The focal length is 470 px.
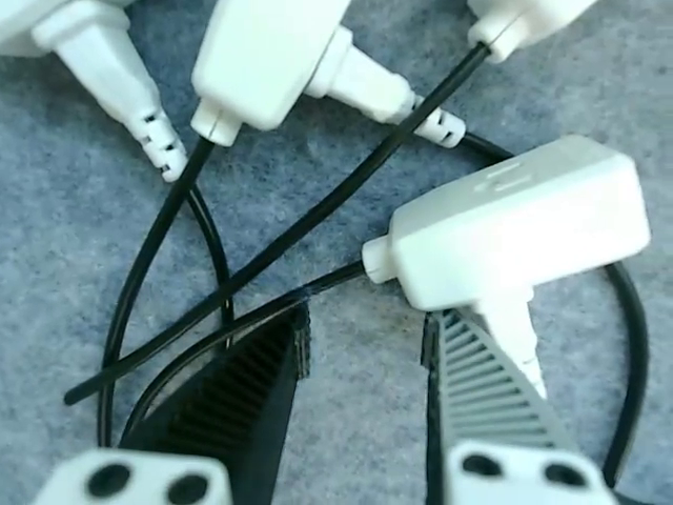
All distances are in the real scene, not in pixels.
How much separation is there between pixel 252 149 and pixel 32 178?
56 mm

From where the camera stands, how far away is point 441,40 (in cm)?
11.5

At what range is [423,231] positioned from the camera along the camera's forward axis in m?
0.097

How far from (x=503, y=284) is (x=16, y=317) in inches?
4.92

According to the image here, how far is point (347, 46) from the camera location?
92 mm

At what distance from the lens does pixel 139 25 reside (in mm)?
112

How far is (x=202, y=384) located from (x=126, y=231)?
51mm

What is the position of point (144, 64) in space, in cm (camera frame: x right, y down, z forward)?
(-4.6, -4.5, 11.4)

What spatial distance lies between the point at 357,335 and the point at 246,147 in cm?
5.8

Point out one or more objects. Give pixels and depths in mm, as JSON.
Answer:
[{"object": "large white plug block", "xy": [521, 237], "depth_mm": 92}]

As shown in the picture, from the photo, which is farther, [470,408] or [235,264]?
[235,264]

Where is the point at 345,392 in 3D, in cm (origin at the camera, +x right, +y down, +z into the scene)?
(0.3, 4.0, 13.6)

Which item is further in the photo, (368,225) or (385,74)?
(368,225)

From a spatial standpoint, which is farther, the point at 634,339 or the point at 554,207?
the point at 634,339

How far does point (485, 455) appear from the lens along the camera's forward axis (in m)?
0.076

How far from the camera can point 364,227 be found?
126mm

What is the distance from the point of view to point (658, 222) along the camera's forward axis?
0.415 feet

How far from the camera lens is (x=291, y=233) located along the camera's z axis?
0.356ft
